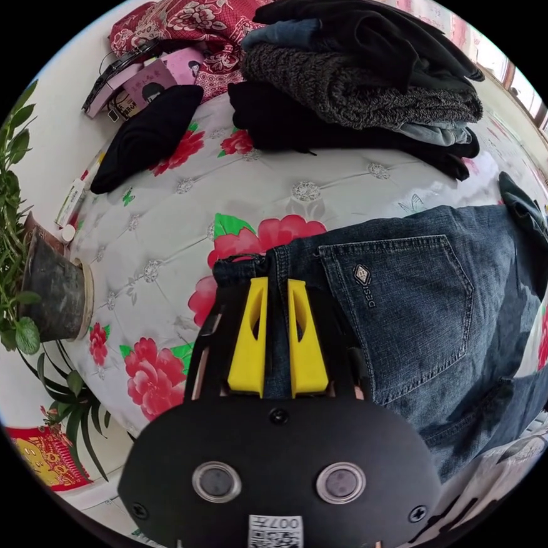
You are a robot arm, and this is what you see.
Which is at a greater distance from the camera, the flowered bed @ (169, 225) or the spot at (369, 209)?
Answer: The flowered bed @ (169, 225)
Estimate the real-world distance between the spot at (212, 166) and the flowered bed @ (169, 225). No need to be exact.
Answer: About 12 centimetres
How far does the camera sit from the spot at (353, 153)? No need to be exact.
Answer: About 22 centimetres
